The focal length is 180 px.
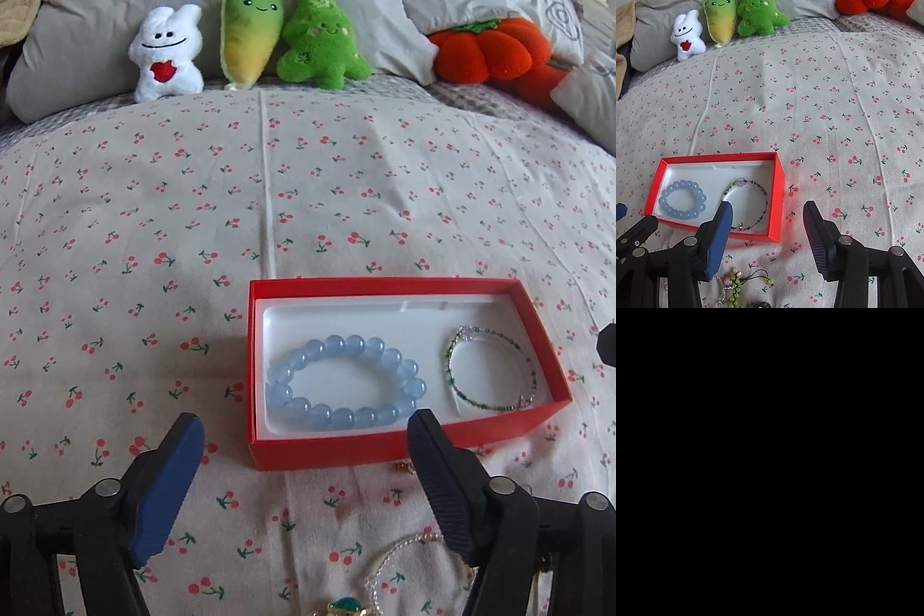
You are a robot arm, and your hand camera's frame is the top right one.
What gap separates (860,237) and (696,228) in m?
0.184

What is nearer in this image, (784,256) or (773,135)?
(784,256)

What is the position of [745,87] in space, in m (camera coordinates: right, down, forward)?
(-0.050, -0.137, 0.355)

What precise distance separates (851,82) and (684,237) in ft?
1.286

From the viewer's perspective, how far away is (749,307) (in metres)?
0.156

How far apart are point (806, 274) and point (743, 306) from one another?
8.6 centimetres

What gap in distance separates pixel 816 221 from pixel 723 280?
0.568ft

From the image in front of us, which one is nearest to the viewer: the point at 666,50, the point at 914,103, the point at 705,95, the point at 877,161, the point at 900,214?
the point at 900,214

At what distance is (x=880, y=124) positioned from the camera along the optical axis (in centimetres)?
24.6

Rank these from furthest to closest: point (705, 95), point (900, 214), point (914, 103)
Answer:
point (705, 95) > point (914, 103) > point (900, 214)

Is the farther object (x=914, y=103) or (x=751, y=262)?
(x=914, y=103)

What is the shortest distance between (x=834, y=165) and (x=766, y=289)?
17.8cm

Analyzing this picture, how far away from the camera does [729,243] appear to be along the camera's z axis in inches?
8.21

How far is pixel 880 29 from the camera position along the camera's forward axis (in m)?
0.379

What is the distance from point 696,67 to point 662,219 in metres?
0.390

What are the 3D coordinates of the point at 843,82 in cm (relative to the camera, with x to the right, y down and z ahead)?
(14.2, -13.8, 31.2)

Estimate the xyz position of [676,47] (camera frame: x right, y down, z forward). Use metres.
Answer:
(-0.385, -0.440, 0.585)

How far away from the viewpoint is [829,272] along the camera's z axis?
6.4cm

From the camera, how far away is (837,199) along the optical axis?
0.681ft

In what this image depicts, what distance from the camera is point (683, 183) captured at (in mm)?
227

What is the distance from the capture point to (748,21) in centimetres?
46.7

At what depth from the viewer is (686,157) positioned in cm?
23.4
